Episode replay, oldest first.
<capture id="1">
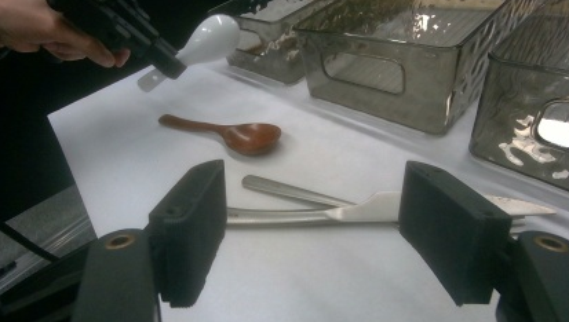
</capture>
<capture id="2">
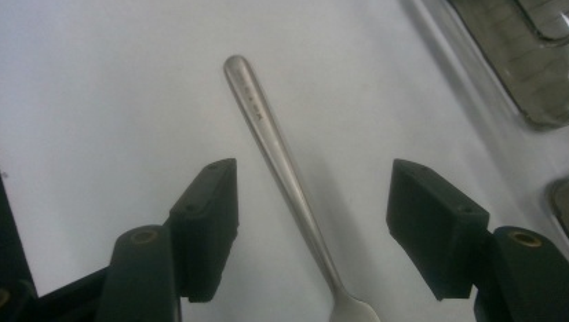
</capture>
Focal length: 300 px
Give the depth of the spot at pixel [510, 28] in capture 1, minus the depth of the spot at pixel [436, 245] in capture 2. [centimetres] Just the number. 17.1
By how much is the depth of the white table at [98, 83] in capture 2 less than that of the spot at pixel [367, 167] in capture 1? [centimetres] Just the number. 8.2
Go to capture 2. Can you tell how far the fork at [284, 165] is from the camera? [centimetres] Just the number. 14.9
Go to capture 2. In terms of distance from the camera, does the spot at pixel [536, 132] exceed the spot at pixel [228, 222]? Yes.
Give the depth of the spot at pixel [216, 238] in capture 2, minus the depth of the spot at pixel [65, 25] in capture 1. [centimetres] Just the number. -20.7
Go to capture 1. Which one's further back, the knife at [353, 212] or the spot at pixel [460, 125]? spot at pixel [460, 125]
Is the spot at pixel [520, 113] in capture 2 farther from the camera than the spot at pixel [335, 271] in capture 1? No.
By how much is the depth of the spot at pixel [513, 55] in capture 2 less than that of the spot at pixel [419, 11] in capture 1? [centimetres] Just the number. 29.0
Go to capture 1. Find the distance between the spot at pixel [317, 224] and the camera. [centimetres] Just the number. 20.9
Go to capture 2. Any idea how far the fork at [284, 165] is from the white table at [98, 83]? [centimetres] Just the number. 10.8
